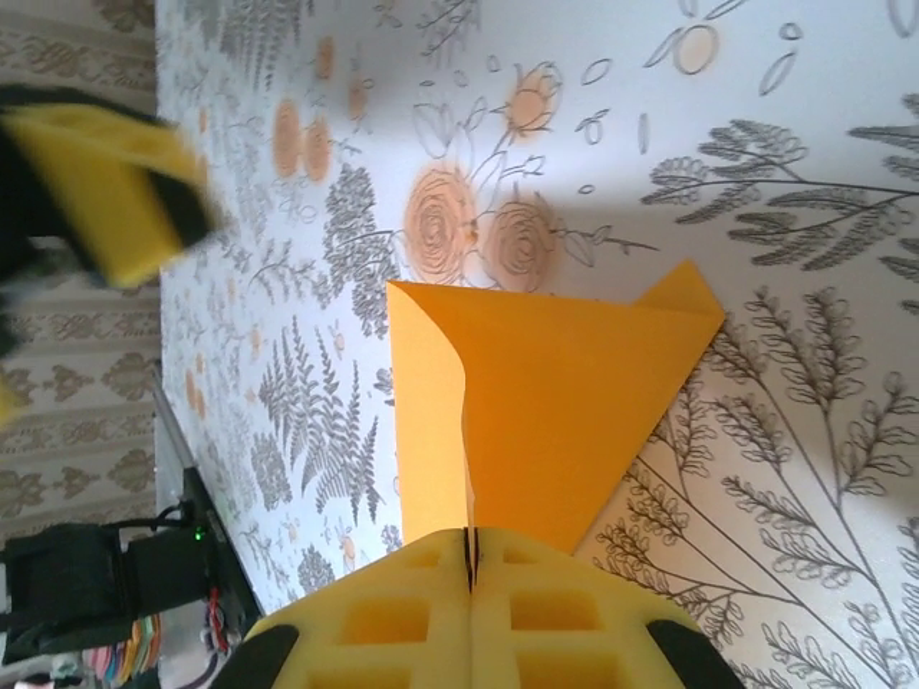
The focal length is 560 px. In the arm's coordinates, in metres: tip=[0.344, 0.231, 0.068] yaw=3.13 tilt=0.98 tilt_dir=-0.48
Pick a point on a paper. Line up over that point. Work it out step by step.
Paper: pixel (575, 404)
Where the gripper would land: (667, 488)
Gap right in the picture ≈ -0.009 m
Gap up in the picture ≈ 0.021 m
Picture right, in the arm's axes = (cos(yaw), sin(yaw)) = (cos(3.13), sin(3.13)) = (-1.000, 0.012)
Picture up, in the arm's axes = (-sin(yaw), cos(yaw)) = (-0.012, -1.000)
Move = gap right * picture right + gap up * picture up = -0.009 * (-1.000, 0.012) + 0.021 * (-0.012, -1.000) = (0.009, -0.021) m
New position = tip + move = (0.344, 0.231) + (0.009, -0.021) = (0.353, 0.210) m
Distance to move = sqrt(0.009^2 + (-0.021)^2) = 0.023 m
Lined up before the move (within 0.02 m)? 0.023 >= 0.02, so no
